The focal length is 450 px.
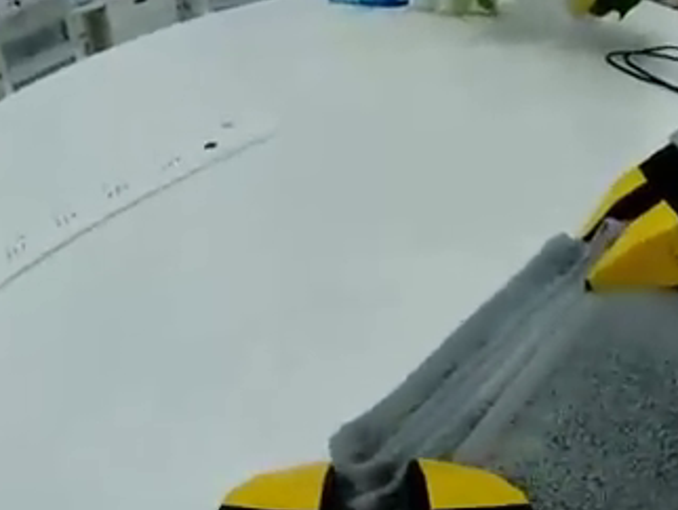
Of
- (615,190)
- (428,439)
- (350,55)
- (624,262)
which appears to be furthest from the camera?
(350,55)

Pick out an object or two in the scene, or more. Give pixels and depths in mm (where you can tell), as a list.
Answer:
- flush strip (89, 205): 273 mm
- white table (154, 298): 202 mm
- black cable (672, 70)
- grey towel (662, 445): 104 mm

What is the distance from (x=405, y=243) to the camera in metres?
0.22

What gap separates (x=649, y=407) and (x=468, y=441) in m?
0.06

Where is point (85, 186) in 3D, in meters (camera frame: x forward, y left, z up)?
(0.295, 0.193, 0.051)

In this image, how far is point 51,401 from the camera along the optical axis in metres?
0.16

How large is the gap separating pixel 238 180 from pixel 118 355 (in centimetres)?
13.6

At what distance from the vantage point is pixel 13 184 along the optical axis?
32.2cm

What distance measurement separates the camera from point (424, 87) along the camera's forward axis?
1.223ft

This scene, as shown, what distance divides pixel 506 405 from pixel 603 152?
236 millimetres

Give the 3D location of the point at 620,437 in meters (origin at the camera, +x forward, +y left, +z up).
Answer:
(0.110, -0.086, -0.057)

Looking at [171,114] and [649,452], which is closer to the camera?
[649,452]

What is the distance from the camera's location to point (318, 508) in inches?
3.39

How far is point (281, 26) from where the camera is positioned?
61.5 cm

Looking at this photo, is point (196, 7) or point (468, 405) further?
point (196, 7)

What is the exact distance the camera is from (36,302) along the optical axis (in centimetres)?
20.6

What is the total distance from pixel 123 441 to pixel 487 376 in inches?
5.36

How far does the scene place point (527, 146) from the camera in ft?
0.93
